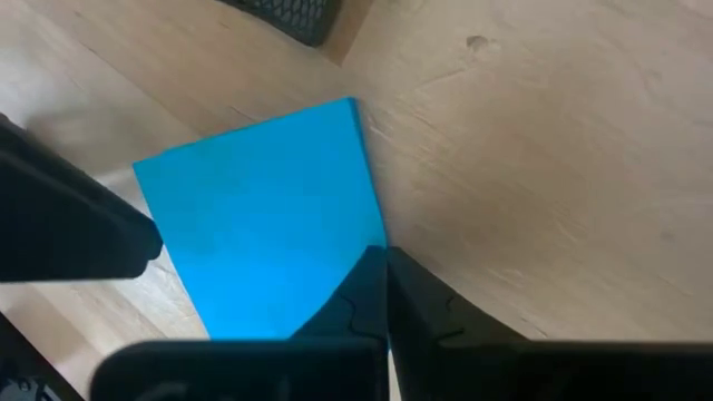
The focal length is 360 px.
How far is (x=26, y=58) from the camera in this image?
0.161 m

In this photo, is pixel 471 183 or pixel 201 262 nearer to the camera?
pixel 471 183

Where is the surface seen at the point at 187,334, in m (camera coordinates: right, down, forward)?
(-0.074, 0.059, 0.159)

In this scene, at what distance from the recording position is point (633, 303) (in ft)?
0.294

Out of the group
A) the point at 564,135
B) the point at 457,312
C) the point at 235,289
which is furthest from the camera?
the point at 235,289

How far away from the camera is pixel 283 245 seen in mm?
117

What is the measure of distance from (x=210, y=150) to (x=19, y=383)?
0.219 metres

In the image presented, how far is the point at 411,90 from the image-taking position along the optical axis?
0.099 meters

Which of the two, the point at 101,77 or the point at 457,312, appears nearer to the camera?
the point at 457,312

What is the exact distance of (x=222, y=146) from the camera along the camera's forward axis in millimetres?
114

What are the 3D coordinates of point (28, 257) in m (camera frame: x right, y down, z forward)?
(-0.089, 0.015, 0.097)

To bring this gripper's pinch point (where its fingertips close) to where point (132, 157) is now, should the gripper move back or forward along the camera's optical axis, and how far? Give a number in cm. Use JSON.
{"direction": "forward", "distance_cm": 3.9}

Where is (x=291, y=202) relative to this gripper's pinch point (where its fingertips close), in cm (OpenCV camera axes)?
(-3.0, -1.8, 0.3)

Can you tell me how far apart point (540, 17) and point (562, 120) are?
0.081ft

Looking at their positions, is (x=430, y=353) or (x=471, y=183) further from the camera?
(x=471, y=183)

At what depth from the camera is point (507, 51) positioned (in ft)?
0.289

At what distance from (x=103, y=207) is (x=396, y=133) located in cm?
8.7

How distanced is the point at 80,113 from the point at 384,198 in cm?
14.0

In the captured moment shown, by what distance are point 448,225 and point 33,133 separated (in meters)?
0.196

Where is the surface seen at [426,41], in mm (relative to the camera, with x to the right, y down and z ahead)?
(19, -42, 95)

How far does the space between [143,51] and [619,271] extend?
0.550 ft

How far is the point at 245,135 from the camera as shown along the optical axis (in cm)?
11.1

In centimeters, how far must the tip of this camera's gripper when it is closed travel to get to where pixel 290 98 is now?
6.0

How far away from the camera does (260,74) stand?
11.6 centimetres

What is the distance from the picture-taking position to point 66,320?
0.656 feet

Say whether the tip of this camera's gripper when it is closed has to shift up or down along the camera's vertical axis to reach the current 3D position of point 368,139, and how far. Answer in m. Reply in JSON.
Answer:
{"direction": "up", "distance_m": 0.037}

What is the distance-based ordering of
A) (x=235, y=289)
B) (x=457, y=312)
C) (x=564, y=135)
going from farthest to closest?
1. (x=235, y=289)
2. (x=564, y=135)
3. (x=457, y=312)
